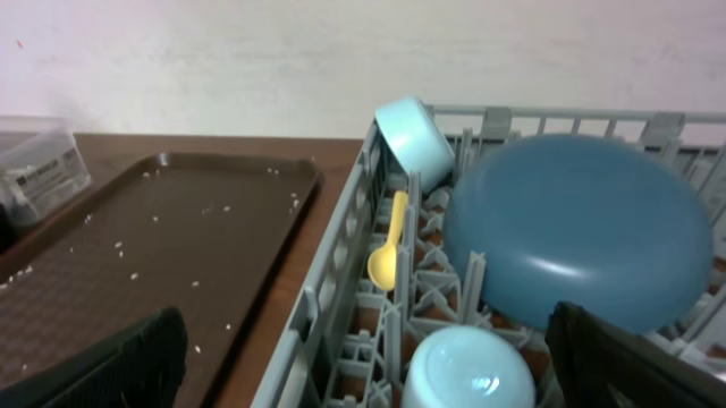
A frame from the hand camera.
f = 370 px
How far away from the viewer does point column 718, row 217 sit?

About 15.0 inches

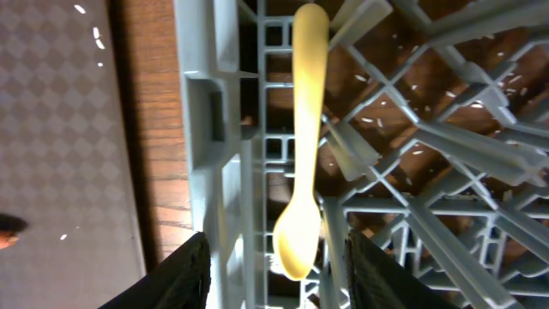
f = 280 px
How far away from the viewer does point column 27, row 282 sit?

About 9.4 inches

